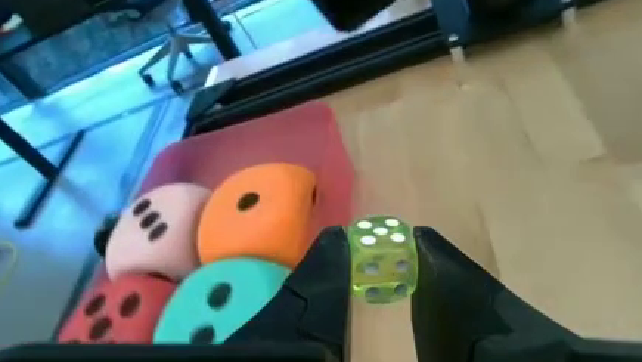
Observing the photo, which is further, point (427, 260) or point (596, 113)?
point (596, 113)

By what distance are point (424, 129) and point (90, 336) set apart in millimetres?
304

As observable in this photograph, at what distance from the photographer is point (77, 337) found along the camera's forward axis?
0.312 meters

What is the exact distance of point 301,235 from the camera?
11.99 inches

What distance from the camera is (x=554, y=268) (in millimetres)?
297

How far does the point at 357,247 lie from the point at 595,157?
30.3cm

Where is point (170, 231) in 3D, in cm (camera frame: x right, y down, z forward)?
(-10.6, 3.5, 33.7)

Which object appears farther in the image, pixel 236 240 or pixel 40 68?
pixel 40 68

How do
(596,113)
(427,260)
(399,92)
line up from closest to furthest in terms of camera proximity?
(427,260) < (596,113) < (399,92)

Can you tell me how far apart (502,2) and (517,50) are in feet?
0.161

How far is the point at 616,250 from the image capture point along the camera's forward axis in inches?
11.33

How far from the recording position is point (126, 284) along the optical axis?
31.9 cm

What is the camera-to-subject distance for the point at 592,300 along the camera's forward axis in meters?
0.275

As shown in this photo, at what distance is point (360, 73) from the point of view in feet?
1.642

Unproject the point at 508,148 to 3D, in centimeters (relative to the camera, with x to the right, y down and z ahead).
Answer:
(14.7, -2.6, 37.3)

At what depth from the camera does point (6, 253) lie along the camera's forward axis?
7.493 ft

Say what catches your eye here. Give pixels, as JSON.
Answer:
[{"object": "small clear yellow-green die", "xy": [381, 259]}]

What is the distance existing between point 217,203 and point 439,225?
0.161m
